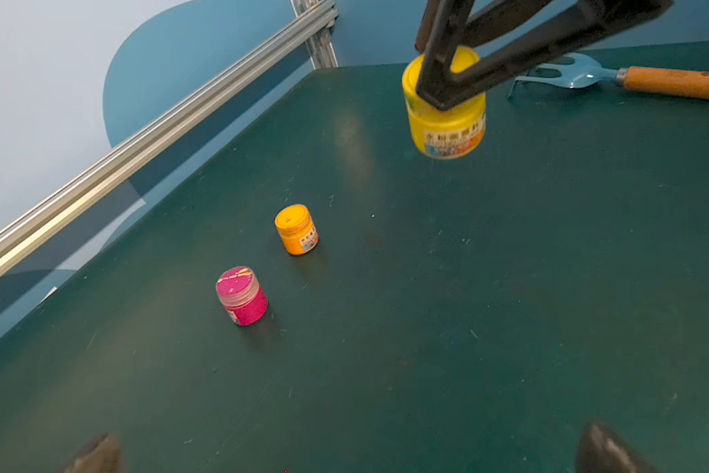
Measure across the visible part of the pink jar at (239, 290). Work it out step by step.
Actual span ~ 4.4 cm
Opposite edges: (229, 270), (254, 322)
Span in pixels = sqrt((254 - 229)**2 + (322 - 270)**2) = 58 px
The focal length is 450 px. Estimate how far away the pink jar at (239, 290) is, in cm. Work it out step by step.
Depth = focal length * actual span / span in pixels = 450 * 4.4 / 58 = 34.1 cm
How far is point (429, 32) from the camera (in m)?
0.165
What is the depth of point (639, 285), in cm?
29.7
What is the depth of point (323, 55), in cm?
79.2
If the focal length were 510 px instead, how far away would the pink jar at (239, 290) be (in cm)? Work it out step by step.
Depth = focal length * actual span / span in pixels = 510 * 4.4 / 58 = 38.7 cm
